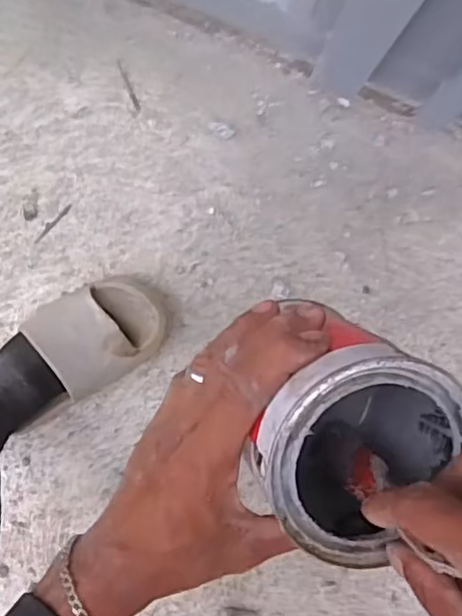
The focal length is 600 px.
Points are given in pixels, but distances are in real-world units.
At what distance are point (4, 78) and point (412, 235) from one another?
0.53 meters

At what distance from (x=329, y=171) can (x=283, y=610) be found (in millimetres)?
561

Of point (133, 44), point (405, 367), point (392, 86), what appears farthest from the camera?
point (133, 44)

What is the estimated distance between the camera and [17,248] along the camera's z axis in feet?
2.45

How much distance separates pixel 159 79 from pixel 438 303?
43.7 cm

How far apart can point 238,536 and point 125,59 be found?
1.992 ft

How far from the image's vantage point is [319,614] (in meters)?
0.78

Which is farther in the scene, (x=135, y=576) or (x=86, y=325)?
(x=86, y=325)

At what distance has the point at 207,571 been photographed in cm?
30.4

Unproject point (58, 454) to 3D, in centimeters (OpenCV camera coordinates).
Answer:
(-22.7, 19.3, 77.4)

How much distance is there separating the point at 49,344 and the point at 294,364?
463mm

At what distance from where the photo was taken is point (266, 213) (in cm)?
74.6

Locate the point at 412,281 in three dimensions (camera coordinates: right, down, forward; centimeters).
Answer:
(21.9, -3.1, 75.5)

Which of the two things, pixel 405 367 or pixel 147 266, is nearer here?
pixel 405 367

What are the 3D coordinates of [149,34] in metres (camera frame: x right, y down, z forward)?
(-0.099, -0.331, 0.732)

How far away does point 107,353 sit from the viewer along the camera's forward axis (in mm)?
697

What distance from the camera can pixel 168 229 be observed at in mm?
744

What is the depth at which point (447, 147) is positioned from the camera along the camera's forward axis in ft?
2.46

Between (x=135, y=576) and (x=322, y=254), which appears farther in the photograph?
(x=322, y=254)

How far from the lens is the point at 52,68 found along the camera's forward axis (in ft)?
2.40

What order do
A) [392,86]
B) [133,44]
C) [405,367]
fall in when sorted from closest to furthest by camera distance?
[405,367] → [392,86] → [133,44]

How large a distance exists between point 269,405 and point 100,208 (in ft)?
1.69

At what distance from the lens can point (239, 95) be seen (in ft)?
2.41
